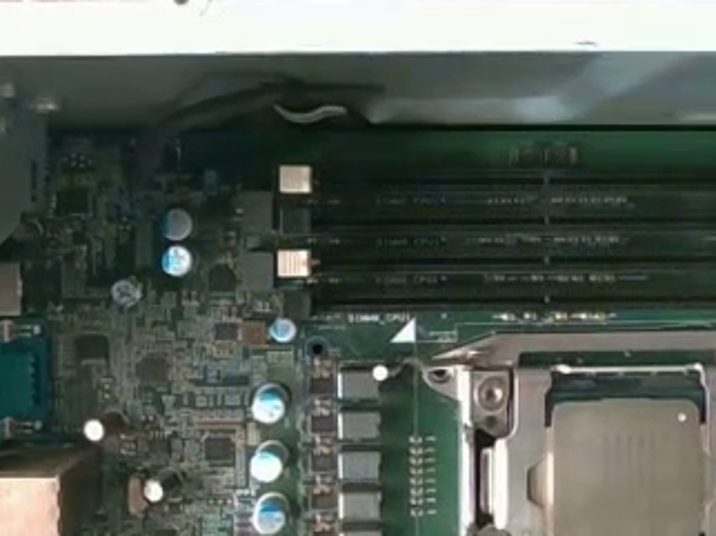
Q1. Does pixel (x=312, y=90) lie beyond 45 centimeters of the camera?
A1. nope

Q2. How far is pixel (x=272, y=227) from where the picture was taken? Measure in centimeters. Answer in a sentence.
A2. From the lens, pixel (x=272, y=227) is about 22.7 centimeters away.

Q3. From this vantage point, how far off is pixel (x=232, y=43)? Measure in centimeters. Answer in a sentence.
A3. Pixel (x=232, y=43) is at a depth of 8.2 centimeters.

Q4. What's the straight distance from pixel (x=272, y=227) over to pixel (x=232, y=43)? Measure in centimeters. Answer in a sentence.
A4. The distance of pixel (x=272, y=227) from pixel (x=232, y=43) is about 14.5 centimeters.

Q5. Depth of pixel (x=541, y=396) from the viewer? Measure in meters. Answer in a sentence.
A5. Pixel (x=541, y=396) has a depth from the camera of 0.223 meters.

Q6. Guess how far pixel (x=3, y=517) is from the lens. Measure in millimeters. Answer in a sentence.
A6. Seen from the camera, pixel (x=3, y=517) lies at a depth of 207 millimeters.

